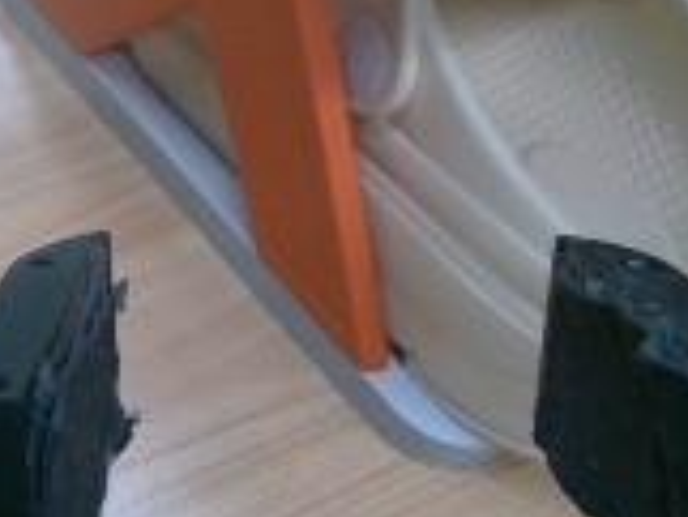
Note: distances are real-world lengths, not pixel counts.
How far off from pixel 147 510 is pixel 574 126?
0.416ft

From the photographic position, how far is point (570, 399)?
0.339 ft

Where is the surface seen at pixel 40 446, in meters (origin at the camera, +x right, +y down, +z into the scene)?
(-0.025, 0.016, 0.075)

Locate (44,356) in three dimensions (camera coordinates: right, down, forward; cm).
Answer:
(-2.7, 0.9, 8.0)

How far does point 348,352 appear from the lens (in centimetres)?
20.4

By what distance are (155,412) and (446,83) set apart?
91mm

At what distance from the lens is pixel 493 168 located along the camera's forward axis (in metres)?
0.174

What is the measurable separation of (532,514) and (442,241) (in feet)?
0.231

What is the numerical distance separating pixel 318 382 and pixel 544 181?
0.067 m

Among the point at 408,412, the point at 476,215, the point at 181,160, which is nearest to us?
the point at 476,215

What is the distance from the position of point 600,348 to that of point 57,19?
0.602ft

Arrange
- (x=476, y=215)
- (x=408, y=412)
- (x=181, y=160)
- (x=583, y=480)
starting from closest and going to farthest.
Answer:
(x=583, y=480), (x=476, y=215), (x=408, y=412), (x=181, y=160)

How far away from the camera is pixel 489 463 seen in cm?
21.4

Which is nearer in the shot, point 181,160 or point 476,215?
point 476,215

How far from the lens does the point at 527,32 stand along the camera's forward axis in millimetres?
230

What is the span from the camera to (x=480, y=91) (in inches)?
8.71

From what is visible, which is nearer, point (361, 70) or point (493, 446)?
point (361, 70)

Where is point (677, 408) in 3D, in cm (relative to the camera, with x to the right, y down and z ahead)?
(2.9, 1.3, 8.4)

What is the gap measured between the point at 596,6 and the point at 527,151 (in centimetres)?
4.1

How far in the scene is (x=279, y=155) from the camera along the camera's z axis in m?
0.190

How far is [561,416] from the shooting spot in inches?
4.19

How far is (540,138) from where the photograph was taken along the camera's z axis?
0.708 feet

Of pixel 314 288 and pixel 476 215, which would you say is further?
pixel 314 288
